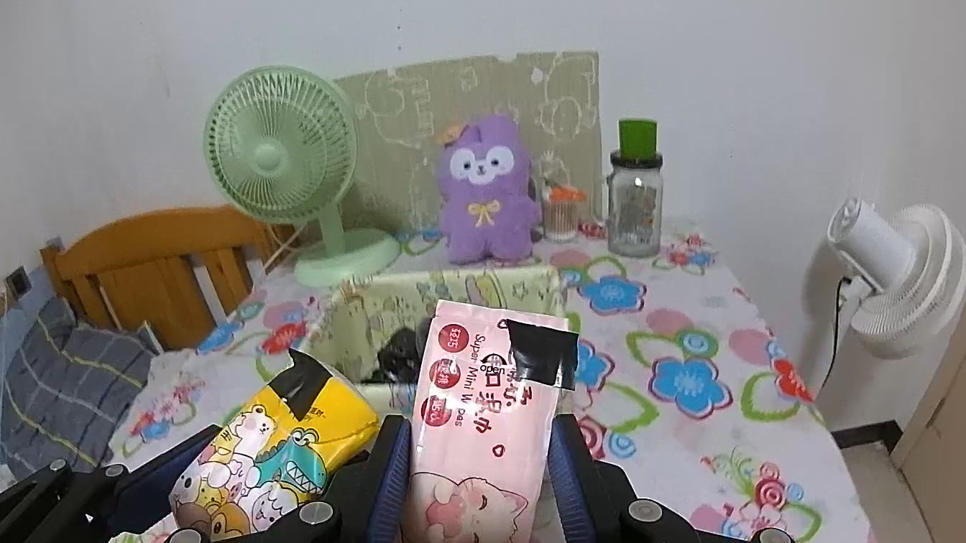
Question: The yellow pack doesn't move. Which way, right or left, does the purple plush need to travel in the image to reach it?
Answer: left

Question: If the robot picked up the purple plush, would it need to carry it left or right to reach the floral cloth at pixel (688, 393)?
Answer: right

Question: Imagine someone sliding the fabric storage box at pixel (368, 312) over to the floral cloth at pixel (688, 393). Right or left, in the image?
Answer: right

